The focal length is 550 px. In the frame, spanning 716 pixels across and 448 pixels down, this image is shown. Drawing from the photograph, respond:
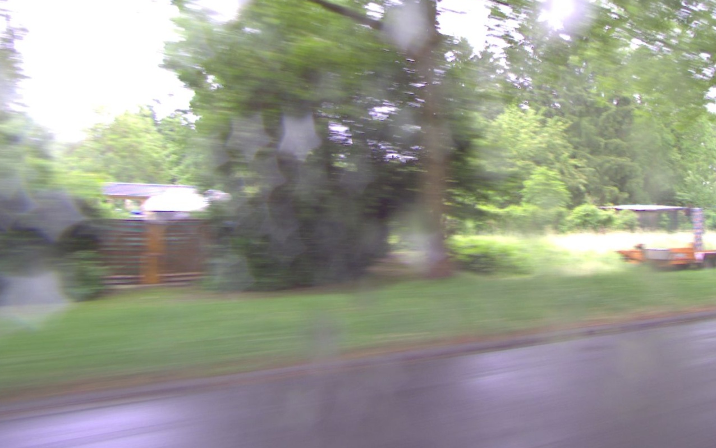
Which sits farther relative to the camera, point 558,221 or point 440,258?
point 558,221

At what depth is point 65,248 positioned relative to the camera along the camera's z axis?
54.3 feet

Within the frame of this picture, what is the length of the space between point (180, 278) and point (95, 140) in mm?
34470

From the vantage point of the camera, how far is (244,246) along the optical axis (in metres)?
17.8

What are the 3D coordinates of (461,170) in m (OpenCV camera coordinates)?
(3.35, -1.65, 17.58)

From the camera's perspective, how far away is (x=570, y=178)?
1779 inches

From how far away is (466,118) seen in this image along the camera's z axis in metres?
17.1

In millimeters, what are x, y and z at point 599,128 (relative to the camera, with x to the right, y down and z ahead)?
(21914, -8278, 48146)

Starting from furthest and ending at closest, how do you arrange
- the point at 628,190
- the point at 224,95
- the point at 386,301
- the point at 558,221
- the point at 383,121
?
the point at 628,190, the point at 558,221, the point at 383,121, the point at 224,95, the point at 386,301

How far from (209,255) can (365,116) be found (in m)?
7.06

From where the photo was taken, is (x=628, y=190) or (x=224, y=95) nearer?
(x=224, y=95)

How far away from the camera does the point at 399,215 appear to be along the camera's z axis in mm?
23066

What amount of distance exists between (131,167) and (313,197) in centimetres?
4072

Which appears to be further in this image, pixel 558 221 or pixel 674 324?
pixel 558 221

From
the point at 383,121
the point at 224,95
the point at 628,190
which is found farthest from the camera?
the point at 628,190

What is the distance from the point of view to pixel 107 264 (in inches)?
663

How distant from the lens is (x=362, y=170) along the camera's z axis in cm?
1734

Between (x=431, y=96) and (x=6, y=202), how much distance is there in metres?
11.6

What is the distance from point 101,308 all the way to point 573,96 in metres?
49.2

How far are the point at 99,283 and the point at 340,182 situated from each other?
7.68 meters

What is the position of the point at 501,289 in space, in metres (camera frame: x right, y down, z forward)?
(2.09, 0.92, 7.89)

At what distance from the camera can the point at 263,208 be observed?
57.4ft

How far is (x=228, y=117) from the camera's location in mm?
18237
